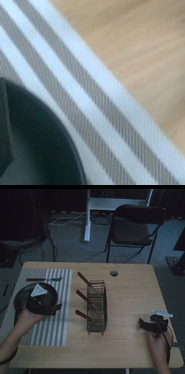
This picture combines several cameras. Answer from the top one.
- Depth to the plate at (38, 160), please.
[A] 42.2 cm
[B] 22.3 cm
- B
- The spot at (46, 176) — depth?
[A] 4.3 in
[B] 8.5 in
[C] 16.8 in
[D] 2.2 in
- B
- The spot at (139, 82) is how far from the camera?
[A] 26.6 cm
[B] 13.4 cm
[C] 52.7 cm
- A
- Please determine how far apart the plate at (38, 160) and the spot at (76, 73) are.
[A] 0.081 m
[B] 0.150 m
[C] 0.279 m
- A
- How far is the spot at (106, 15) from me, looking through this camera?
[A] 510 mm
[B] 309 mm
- B
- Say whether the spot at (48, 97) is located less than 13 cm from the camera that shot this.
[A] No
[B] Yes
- A
